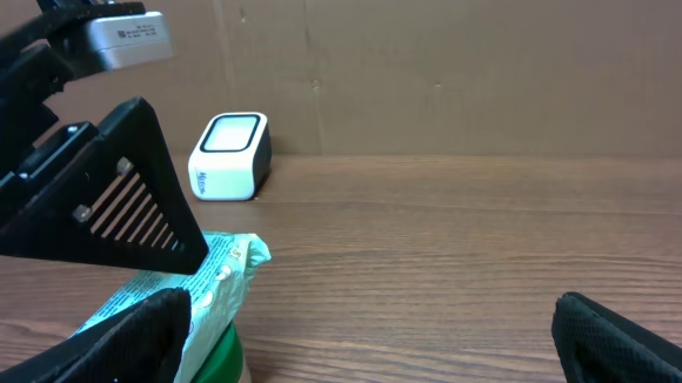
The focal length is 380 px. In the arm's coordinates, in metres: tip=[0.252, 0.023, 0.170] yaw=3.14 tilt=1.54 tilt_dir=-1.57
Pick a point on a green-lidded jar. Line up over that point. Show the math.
Green-lidded jar: pixel (215, 365)
Spot straight below the gripper: below the image
Offset right in the image ≈ -0.086 m
Offset up in the image ≈ 0.060 m
Image right, in the arm's axes = (cos(yaw), sin(yaw)) = (cos(3.14), sin(3.14)) = (-1.000, 0.002)
Image up, in the arm's axes = (-sin(yaw), cos(yaw)) = (-0.002, -1.000)
Move = offset right · image right + offset up · image up = -0.086 · (-1.000, 0.002) + 0.060 · (-0.002, -1.000) = (0.086, -0.060) m
New position = tip + move = (0.252, 0.023) + (0.086, -0.060) = (0.338, -0.037) m
Distance to move = √(0.086² + (-0.060)²) = 0.105 m
Lined up before moving (within 0.02 m)? 0.105 ≥ 0.02, so no
